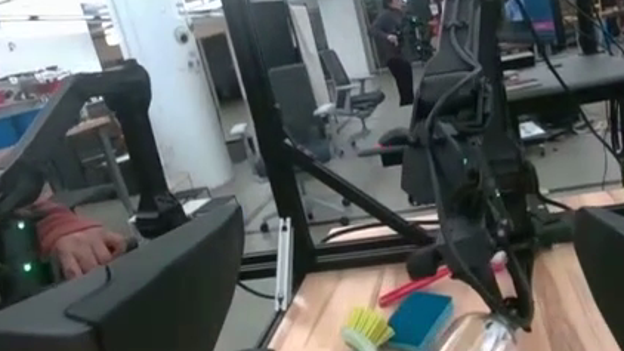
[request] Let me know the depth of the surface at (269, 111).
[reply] 782mm or so.
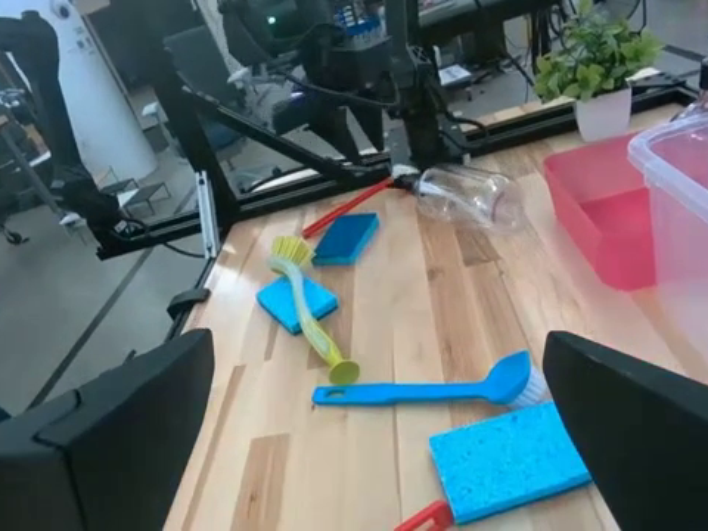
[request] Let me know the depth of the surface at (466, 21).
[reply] 1218mm or so.
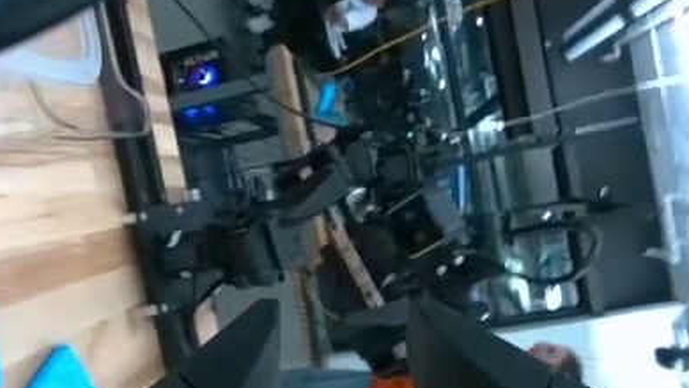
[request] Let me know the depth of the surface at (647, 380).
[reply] 4285mm or so.
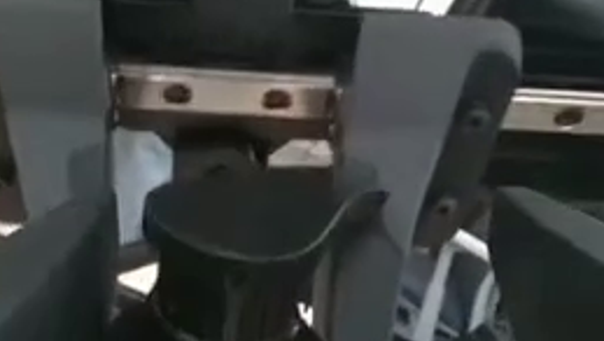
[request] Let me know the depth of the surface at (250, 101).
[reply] 146mm or so.
